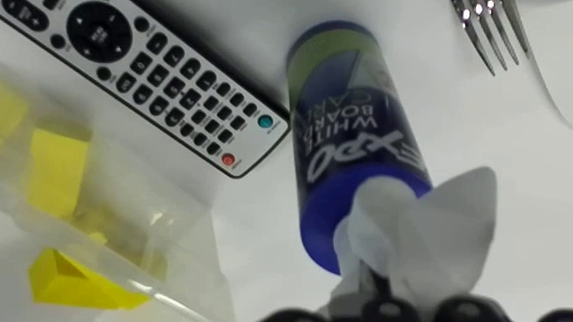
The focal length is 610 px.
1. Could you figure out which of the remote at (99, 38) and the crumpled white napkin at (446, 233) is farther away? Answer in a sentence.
I'd go with the remote.
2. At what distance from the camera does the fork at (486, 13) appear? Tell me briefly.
30.7 cm, roughly.
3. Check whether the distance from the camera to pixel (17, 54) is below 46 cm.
yes
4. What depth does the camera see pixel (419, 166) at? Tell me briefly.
Roughly 20.8 cm.
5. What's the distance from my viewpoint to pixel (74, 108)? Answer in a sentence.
It's about 33.4 cm away.
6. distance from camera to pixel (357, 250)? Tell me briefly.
Around 16.5 cm.
